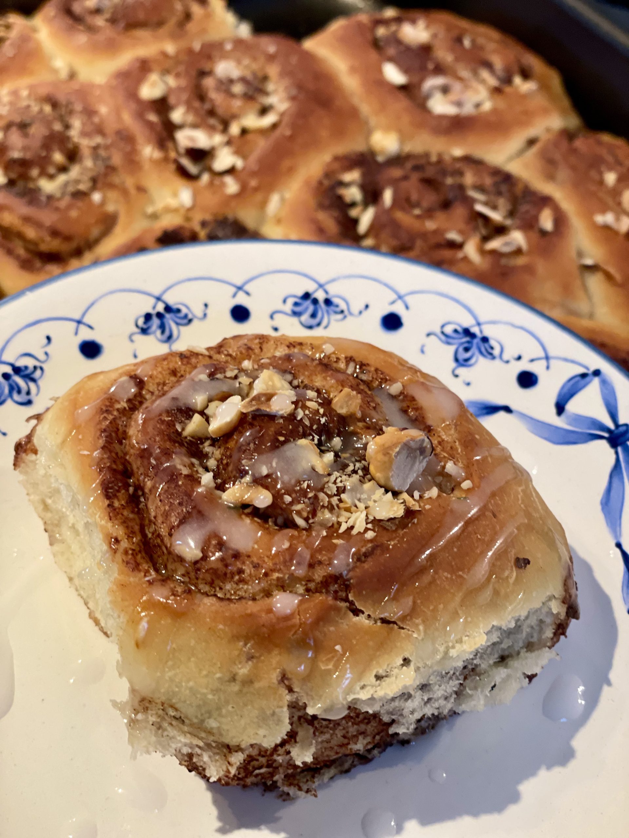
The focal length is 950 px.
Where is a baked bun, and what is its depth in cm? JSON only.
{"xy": [296, 553], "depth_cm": 15.4}
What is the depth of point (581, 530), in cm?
19.6
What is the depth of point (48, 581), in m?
0.188
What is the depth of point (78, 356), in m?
0.212
